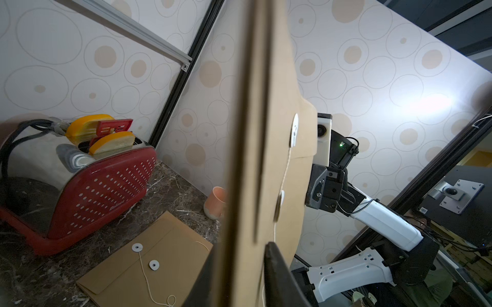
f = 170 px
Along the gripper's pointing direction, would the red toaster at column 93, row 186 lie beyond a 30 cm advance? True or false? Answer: False
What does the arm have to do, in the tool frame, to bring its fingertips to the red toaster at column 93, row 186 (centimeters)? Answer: 29.2 cm to the left / 11.6 cm down / 20.8 cm forward
